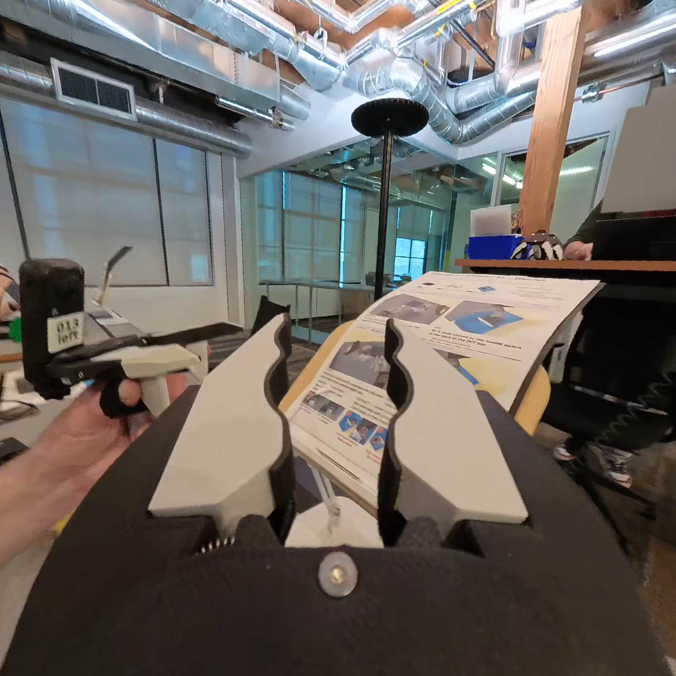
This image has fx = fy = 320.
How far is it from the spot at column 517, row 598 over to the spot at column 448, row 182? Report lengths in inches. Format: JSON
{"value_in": 210.6}
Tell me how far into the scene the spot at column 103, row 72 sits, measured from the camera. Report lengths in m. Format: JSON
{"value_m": 3.779}
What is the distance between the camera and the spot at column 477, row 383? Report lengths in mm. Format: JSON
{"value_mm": 369}
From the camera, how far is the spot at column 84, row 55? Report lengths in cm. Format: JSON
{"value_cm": 359.0}
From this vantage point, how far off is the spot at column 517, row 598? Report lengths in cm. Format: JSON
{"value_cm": 4.6}
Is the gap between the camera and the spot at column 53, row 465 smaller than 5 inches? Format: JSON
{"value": false}
